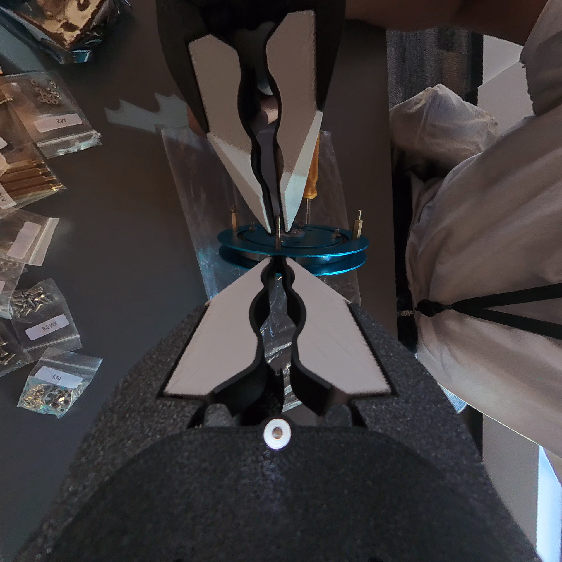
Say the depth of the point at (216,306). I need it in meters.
0.094 m
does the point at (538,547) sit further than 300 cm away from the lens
no
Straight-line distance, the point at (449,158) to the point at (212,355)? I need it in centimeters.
53.2 cm
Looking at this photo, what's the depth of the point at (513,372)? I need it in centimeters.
29.2 cm
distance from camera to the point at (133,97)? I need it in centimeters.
20.4 cm
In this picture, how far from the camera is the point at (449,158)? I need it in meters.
0.421 m
